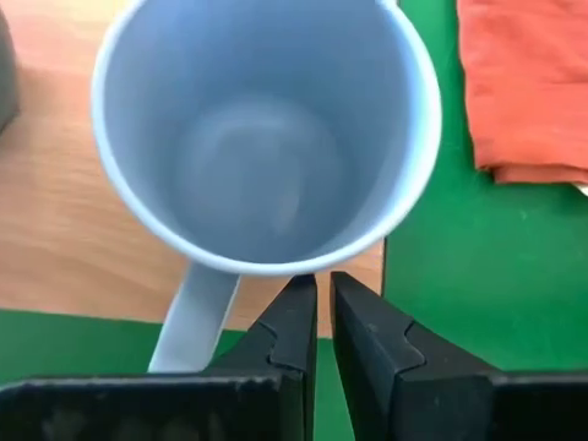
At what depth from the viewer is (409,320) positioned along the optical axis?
0.250ft

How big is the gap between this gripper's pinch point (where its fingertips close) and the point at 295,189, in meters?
0.057

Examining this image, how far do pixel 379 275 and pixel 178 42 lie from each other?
0.420ft

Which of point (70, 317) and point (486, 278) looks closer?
point (70, 317)

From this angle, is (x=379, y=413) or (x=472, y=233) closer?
(x=379, y=413)

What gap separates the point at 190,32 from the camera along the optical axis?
0.114 metres

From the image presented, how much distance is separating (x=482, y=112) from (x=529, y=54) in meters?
0.058

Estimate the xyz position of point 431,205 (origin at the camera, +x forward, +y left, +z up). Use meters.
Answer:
(0.244, -0.084, 0.009)

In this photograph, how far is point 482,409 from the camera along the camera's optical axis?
0.128 feet

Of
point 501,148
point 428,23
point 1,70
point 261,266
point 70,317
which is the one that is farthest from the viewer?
point 428,23

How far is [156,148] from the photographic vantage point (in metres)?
0.125

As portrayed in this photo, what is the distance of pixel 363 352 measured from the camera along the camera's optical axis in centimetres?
7.6

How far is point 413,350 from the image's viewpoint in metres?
0.065

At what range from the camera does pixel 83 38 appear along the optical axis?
0.190m

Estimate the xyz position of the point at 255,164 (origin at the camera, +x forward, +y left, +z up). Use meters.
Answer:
(0.155, 0.015, 0.021)

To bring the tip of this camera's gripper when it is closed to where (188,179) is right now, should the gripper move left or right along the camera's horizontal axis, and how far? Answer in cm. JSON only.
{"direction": "left", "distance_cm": 5.0}

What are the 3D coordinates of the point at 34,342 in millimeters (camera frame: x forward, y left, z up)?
(206, 135, -63)

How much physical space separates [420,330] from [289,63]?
0.319ft

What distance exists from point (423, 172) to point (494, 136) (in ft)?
0.568

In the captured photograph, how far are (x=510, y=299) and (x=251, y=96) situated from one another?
0.196 meters

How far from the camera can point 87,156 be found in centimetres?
18.1

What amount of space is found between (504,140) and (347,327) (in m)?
0.204

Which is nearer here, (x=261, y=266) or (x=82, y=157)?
(x=261, y=266)

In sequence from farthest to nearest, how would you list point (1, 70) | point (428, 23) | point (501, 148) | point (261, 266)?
1. point (428, 23)
2. point (501, 148)
3. point (1, 70)
4. point (261, 266)

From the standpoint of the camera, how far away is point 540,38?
0.855 feet

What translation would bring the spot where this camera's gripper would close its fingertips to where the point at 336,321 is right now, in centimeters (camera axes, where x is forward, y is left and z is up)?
(-1.3, 0.1, -0.6)

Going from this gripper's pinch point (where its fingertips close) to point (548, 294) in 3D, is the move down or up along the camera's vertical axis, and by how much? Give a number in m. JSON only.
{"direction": "down", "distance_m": 0.027}
